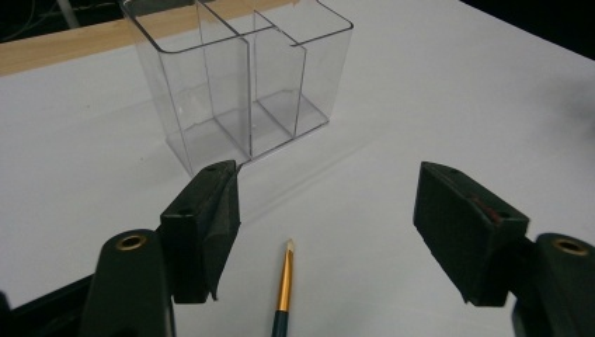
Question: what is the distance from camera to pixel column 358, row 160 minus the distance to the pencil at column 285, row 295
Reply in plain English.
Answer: 7.7 centimeters.

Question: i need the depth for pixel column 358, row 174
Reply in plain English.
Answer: I'd say 23.6 centimeters.

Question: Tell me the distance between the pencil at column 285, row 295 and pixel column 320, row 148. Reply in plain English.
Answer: 12.2 centimeters or so.

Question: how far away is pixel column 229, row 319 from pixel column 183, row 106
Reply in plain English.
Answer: approx 11.6 centimeters

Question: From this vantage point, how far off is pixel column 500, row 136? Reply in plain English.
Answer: Pixel column 500, row 136 sits about 28.6 centimeters away.

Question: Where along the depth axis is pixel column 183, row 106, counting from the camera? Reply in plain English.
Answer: Depth: 16.0 centimeters.

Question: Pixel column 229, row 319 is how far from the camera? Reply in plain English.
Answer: That's 16.2 centimeters.

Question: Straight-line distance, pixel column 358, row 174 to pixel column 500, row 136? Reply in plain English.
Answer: 15.7 centimeters or so.

